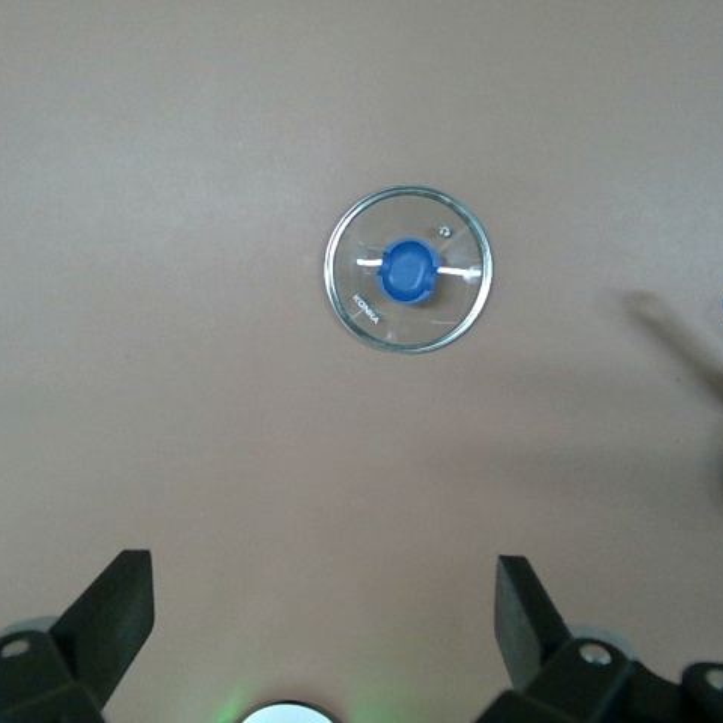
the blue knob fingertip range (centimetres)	43
